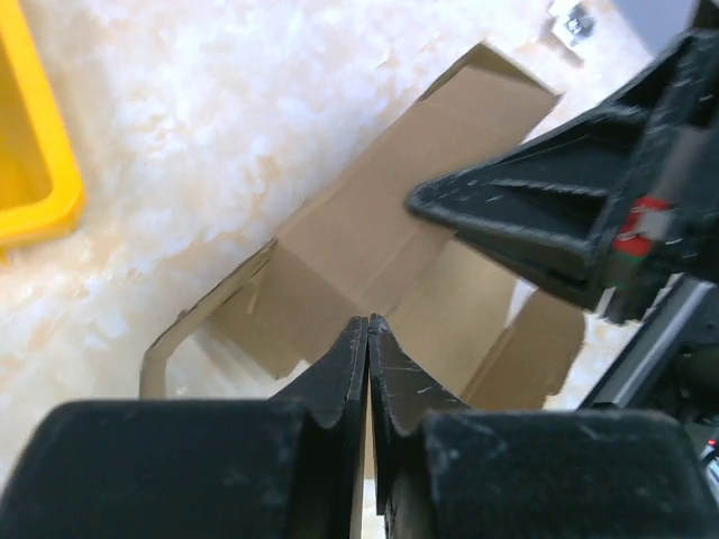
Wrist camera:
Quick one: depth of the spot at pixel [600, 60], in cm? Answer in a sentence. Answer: The depth of the spot at pixel [600, 60] is 43.5 cm.
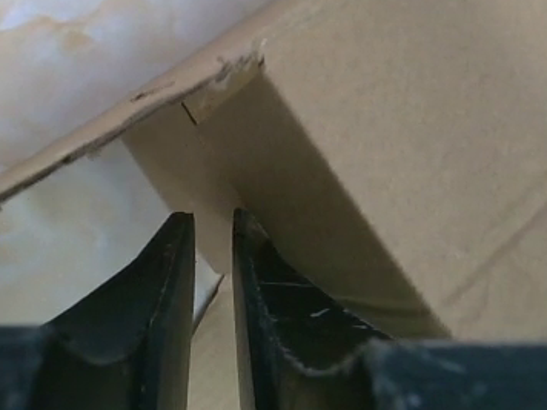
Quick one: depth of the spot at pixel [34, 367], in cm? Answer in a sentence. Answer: The depth of the spot at pixel [34, 367] is 3.5 cm.
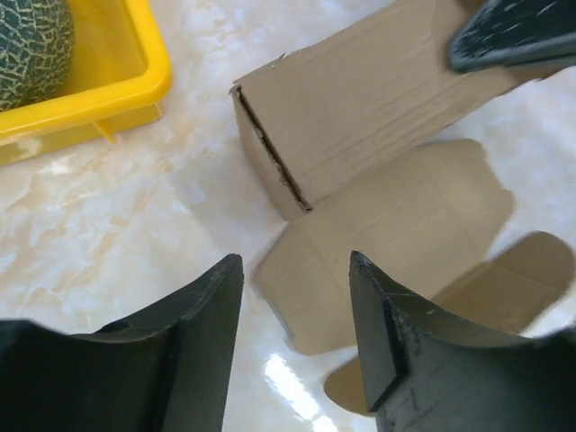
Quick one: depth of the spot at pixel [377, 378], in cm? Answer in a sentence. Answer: The depth of the spot at pixel [377, 378] is 9.4 cm.
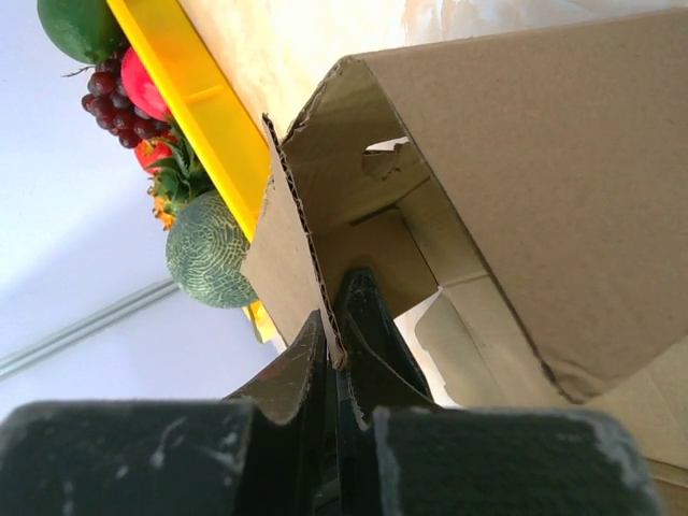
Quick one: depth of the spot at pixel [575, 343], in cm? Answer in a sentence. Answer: The depth of the spot at pixel [575, 343] is 6.6 cm.
